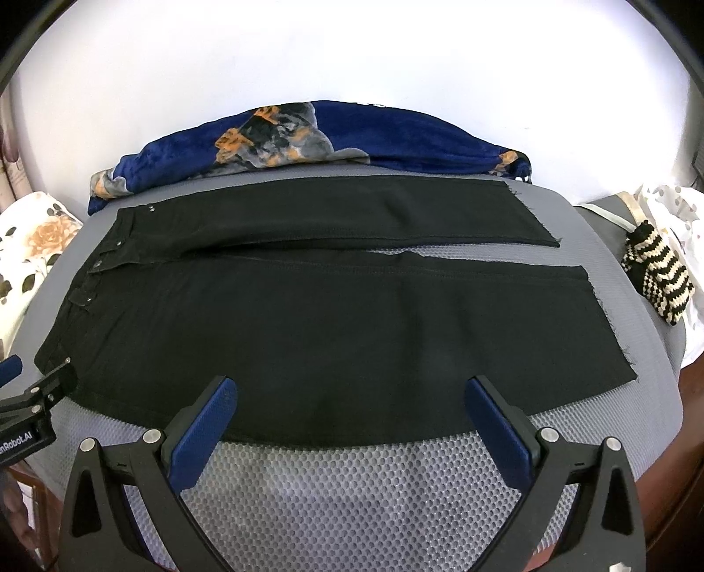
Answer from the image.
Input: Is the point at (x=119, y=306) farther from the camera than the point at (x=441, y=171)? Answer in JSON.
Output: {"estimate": false}
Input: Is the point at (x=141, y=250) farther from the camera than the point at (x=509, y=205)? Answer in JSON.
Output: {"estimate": false}
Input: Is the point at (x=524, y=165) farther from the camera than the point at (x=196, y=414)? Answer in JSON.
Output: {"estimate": true}
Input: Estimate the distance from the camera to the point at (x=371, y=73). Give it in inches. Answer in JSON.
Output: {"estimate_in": 15.5}
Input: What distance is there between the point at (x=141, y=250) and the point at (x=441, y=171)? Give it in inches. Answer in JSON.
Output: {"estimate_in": 20.6}
